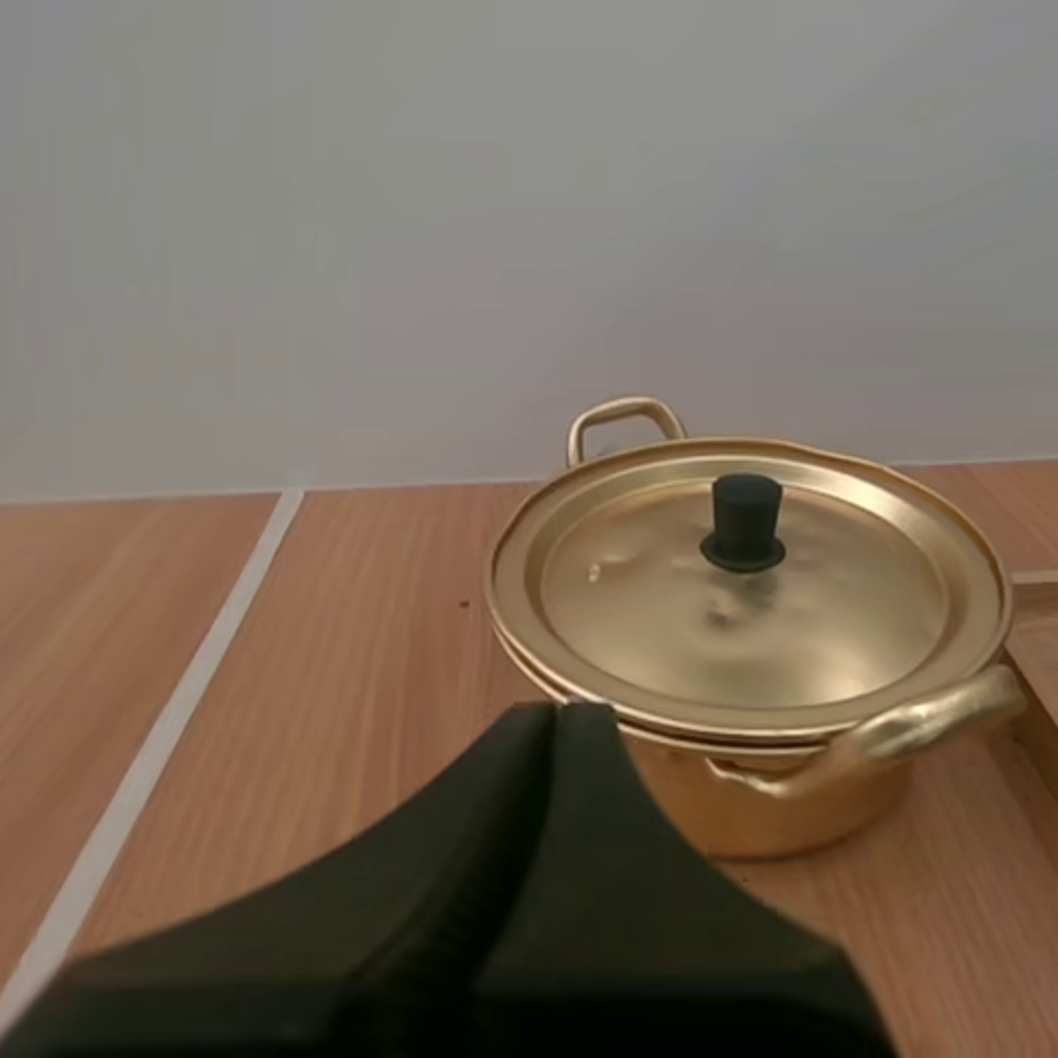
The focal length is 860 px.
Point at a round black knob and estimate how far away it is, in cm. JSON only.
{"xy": [741, 545], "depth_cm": 27.4}
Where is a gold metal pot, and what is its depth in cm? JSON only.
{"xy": [785, 616], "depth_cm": 25.8}
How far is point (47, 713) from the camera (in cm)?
32.8
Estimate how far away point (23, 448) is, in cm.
45.7
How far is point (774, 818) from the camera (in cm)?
24.5
